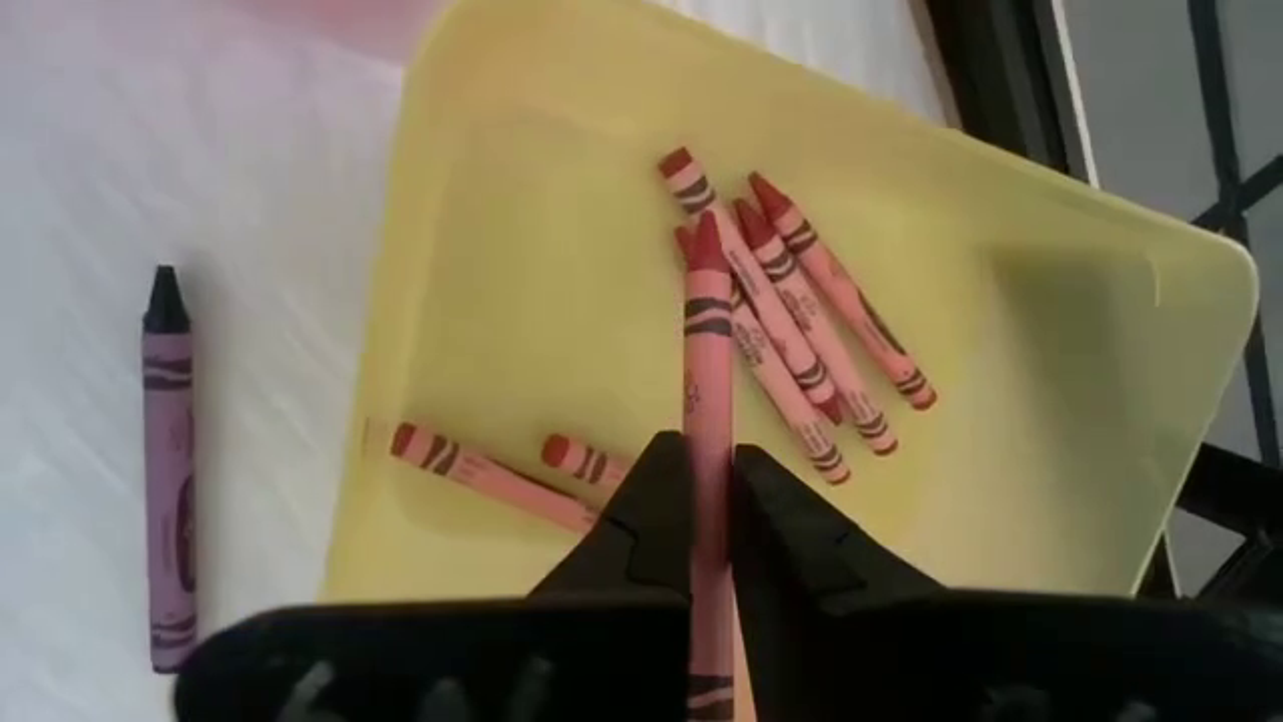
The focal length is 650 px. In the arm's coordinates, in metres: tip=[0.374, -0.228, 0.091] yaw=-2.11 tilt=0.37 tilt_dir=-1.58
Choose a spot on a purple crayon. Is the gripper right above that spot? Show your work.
Purple crayon: at (169, 472)
Going straight down, the gripper lands at: (609, 394)
Gap right in the image: about -0.095 m
Gap up in the image: about -0.007 m
Image right, in the arm's axes = (cos(yaw), sin(yaw)) = (cos(-2.11), sin(-2.11)) = (-0.513, -0.858)
Image up, in the arm's axes = (-sin(yaw), cos(yaw)) = (0.858, -0.513)
Move = gap right * image right + gap up * image up = -0.095 * (-0.513, -0.858) + (-0.007) * (0.858, -0.513) = (0.043, 0.085) m
Target = tip + move = (0.374, -0.228) + (0.043, 0.085) = (0.417, -0.143) m
Length of the move = sqrt(0.043^2 + 0.085^2) = 0.095 m
Lined up (within 0.02 m)? 0.095 >= 0.02, so no
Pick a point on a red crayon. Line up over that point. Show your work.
Red crayon: at (700, 343)
Going straight down, the gripper lands at: (609, 394)
Gap right in the image: about -0.002 m
Gap up in the image: about 0.022 m
Image right, in the arm's axes = (cos(yaw), sin(yaw)) = (cos(-2.11), sin(-2.11)) = (-0.513, -0.858)
Image up, in the arm's axes = (-sin(yaw), cos(yaw)) = (0.858, -0.513)
Move = gap right * image right + gap up * image up = -0.002 * (-0.513, -0.858) + 0.022 * (0.858, -0.513) = (0.020, -0.010) m
Target = tip + move = (0.374, -0.228) + (0.020, -0.010) = (0.394, -0.238) m
Length of the move = sqrt(0.020^2 + (-0.010)^2) = 0.022 m
Already lined up (within 0.02 m)? 0.022 >= 0.02, so no
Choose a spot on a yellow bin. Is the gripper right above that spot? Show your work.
Yellow bin: at (542, 261)
Going straight down, the gripper lands at: (609, 394)
Gap right in the image: about -0.017 m
Gap up in the image: about 0.034 m
Image right, in the arm's axes = (cos(yaw), sin(yaw)) = (cos(-2.11), sin(-2.11)) = (-0.513, -0.858)
Image up, in the arm's axes = (-sin(yaw), cos(yaw)) = (0.858, -0.513)
Move = gap right * image right + gap up * image up = -0.017 * (-0.513, -0.858) + 0.034 * (0.858, -0.513) = (0.038, -0.003) m
Target = tip + move = (0.374, -0.228) + (0.038, -0.003) = (0.412, -0.231) m
Length of the move = sqrt(0.038^2 + (-0.003)^2) = 0.038 m
Lined up (within 0.02 m)? 0.038 >= 0.02, so no
